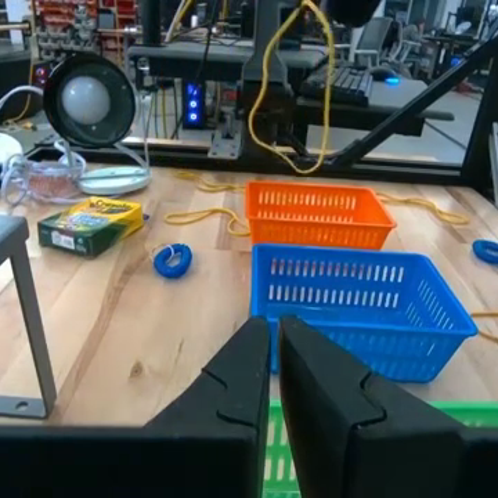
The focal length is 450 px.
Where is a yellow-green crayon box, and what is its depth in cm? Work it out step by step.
Position in the image: (83, 230)
Opposite edges: (51, 245), (140, 205)
Size in the image = sqrt((140 - 51)^2 + (245 - 205)^2) = 98 px
True size: about 11.0 cm
Distance = focal length * true size / size in the image = 450 * 11.0 / 98 = 50.5 cm
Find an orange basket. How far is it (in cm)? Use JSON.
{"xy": [289, 226], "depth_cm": 46.5}
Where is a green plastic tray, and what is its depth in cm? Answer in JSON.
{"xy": [486, 414], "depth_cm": 23.6}
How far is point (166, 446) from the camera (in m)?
0.034
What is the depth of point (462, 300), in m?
0.434
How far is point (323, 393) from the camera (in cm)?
7.1
